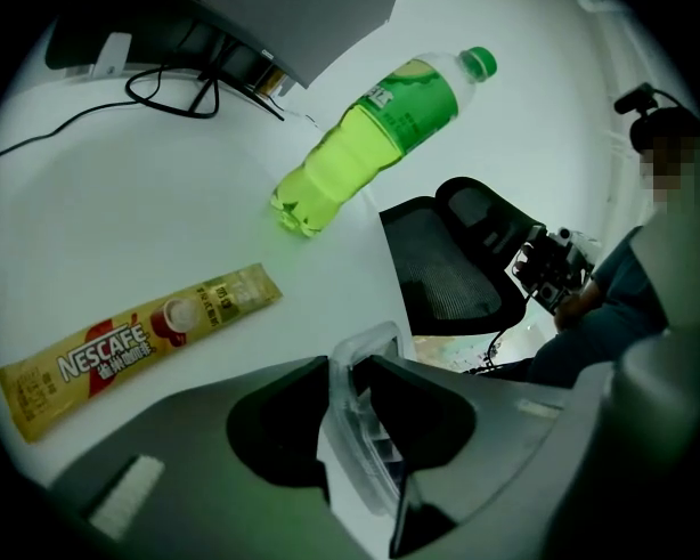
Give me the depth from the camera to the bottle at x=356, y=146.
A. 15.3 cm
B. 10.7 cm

B

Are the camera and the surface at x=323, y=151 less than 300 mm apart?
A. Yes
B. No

A

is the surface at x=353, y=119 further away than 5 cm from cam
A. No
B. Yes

B

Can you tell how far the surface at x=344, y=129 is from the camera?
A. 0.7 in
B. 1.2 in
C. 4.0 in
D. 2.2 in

C

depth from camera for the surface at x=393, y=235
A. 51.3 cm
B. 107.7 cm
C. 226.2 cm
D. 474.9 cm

A

